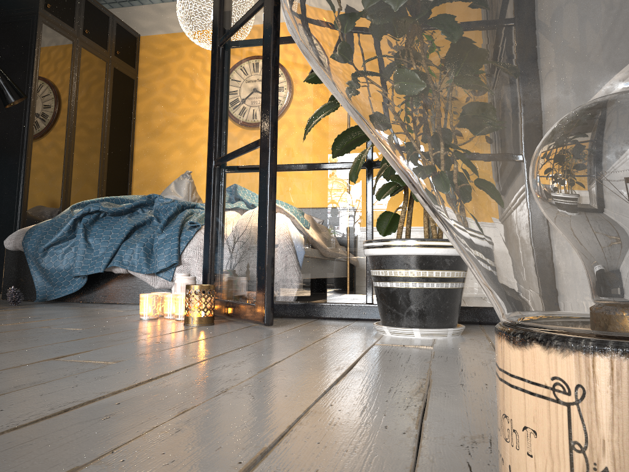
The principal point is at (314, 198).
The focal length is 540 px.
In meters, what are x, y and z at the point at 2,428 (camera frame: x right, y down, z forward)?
(-0.38, 0.28, 0.65)

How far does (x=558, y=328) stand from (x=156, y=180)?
548 centimetres

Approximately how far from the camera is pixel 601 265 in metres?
0.24

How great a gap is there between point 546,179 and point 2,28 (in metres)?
5.02

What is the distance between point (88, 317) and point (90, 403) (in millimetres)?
1500

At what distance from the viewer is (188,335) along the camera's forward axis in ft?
5.33

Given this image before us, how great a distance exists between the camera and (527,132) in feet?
0.76

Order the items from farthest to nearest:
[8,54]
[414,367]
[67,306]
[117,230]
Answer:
1. [8,54]
2. [117,230]
3. [67,306]
4. [414,367]

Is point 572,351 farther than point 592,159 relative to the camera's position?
Yes

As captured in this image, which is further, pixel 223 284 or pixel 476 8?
pixel 223 284

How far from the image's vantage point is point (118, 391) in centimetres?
86

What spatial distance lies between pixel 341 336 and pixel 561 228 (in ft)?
4.74

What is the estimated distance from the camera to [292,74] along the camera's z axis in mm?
2401

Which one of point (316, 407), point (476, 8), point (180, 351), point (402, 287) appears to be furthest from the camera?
point (402, 287)

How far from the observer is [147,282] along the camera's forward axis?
287 centimetres

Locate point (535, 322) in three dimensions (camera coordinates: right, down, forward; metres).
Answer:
(0.12, 0.06, 0.28)

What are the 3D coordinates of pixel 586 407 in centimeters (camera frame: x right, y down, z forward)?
(13, 10, 25)

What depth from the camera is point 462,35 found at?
0.74 feet

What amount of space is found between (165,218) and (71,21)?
104 inches

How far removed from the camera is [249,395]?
0.85 m

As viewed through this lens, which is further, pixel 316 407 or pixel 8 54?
pixel 8 54

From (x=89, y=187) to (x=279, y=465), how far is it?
15.6 feet

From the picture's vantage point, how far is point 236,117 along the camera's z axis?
7.29ft
